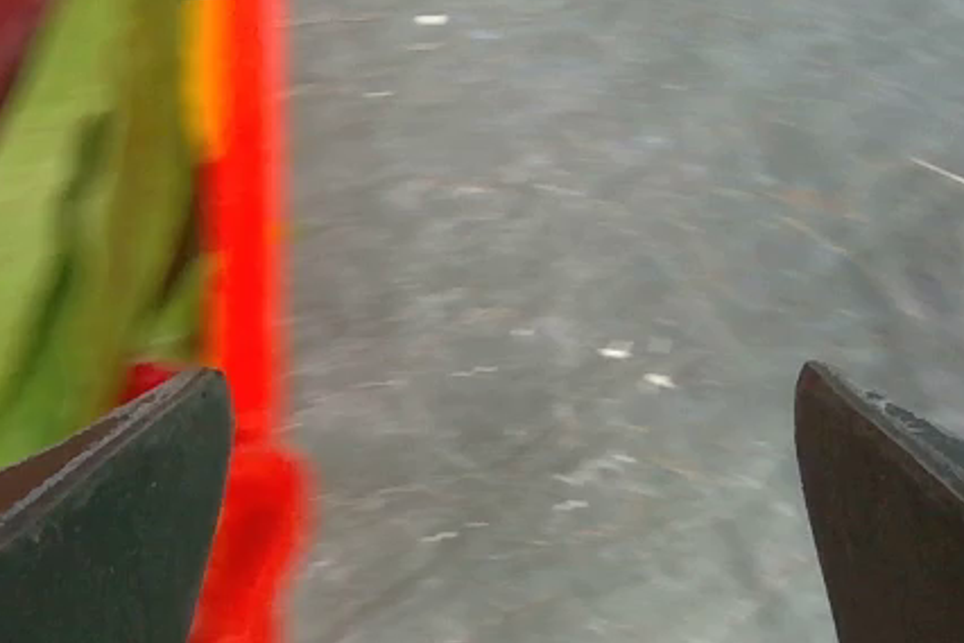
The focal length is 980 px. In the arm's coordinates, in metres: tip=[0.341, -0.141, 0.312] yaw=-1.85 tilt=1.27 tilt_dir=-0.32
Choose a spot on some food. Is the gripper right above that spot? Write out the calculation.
Food: at (55, 195)
Spot straight below the gripper: (419, 570)
Error right in the image ≈ -0.108 m
Error up in the image ≈ 0.077 m
Image right, in the arm's axes = (cos(yaw), sin(yaw)) = (cos(-1.85), sin(-1.85)) = (-0.276, -0.961)
Image up, in the arm's axes = (-sin(yaw), cos(yaw)) = (0.961, -0.276)
Move = error right × image right + error up × image up = -0.108 × (-0.276, -0.961) + 0.077 × (0.961, -0.276) = (0.104, 0.083) m
New position = tip + move = (0.341, -0.141) + (0.104, 0.083) = (0.445, -0.058) m
Length of the move = √(0.104² + 0.083²) = 0.133 m
Lined up (within 0.02 m)? 0.133 ≥ 0.02, so no
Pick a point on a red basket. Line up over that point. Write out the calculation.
Red basket: at (236, 59)
Spot straight below the gripper: (419, 570)
Error right in the image ≈ -0.058 m
Error up in the image ≈ 0.095 m
Image right, in the arm's axes = (cos(yaw), sin(yaw)) = (cos(-1.85), sin(-1.85)) = (-0.276, -0.961)
Image up, in the arm's axes = (-sin(yaw), cos(yaw)) = (0.961, -0.276)
Move = error right × image right + error up × image up = -0.058 × (-0.276, -0.961) + 0.095 × (0.961, -0.276) = (0.107, 0.030) m
New position = tip + move = (0.341, -0.141) + (0.107, 0.030) = (0.448, -0.111) m
Length of the move = √(0.107² + 0.030²) = 0.111 m
Lined up before the move (within 0.02 m)? 0.111 ≥ 0.02, so no
